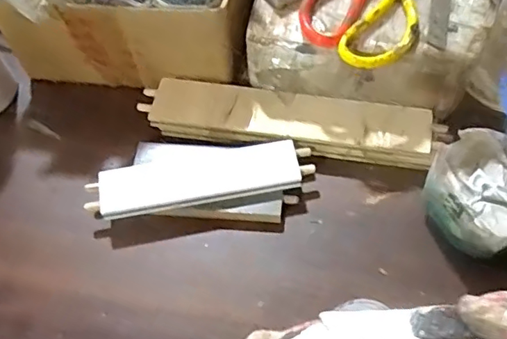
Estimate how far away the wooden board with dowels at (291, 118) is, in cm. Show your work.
Endpoints: (140, 102), (440, 142)
Actual size ≈ 31.5 cm
Size in the image = √((440 - 140)² + (142 - 102)²) = 303 px
Focal length ≈ 530 px
Distance = focal length · actual size / size in the image = 530 · 31.5 / 303 = 55.1 cm
